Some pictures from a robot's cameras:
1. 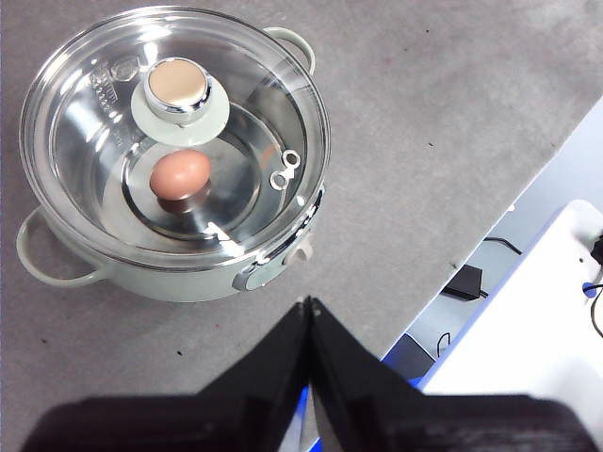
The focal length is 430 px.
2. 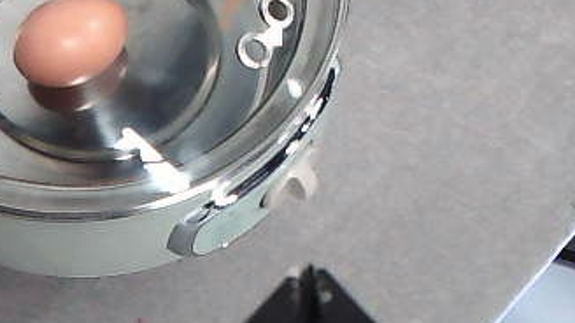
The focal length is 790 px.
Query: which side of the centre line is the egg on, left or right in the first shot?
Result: Left.
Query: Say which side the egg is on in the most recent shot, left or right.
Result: Left.
